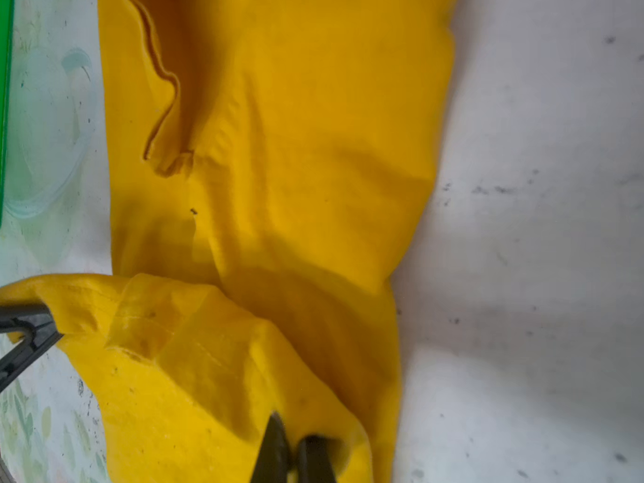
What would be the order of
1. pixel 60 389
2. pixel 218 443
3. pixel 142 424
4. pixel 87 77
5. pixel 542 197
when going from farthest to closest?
pixel 60 389, pixel 87 77, pixel 142 424, pixel 218 443, pixel 542 197

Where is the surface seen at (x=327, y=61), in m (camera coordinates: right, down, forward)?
(0.001, -0.054, 0.103)

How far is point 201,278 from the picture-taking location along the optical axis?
0.471 ft

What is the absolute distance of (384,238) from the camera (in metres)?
0.106

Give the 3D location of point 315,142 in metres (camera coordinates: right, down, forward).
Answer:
(-0.003, -0.032, 0.110)

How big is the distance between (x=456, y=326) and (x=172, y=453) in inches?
6.50

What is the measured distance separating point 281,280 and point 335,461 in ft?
0.190

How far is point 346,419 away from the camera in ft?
0.307

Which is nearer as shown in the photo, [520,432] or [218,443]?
[520,432]

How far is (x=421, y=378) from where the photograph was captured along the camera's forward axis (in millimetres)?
115

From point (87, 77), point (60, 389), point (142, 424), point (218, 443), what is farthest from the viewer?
point (60, 389)

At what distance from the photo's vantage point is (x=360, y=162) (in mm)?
106

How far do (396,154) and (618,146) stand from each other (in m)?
0.053

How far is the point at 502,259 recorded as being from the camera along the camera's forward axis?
0.330 ft

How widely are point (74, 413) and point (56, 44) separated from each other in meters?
0.318

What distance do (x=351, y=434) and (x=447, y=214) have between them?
7.0 centimetres

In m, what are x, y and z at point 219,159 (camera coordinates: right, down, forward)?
(-0.042, -0.031, 0.125)

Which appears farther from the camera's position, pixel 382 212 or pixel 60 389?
pixel 60 389

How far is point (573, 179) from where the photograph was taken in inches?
3.60

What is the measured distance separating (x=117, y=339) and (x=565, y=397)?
0.154 meters

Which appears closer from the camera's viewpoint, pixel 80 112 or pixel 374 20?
pixel 374 20

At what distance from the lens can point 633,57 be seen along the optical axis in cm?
8.5

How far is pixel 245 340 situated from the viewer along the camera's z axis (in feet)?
0.353
